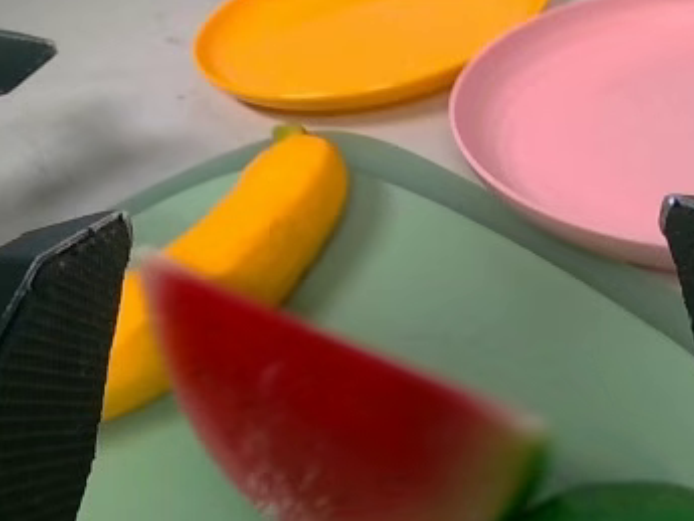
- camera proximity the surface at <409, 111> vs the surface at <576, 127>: the surface at <576, 127>
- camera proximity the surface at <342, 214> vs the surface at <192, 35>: the surface at <342, 214>
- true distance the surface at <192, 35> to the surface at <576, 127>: 0.281 m
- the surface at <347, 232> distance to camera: 0.295 m
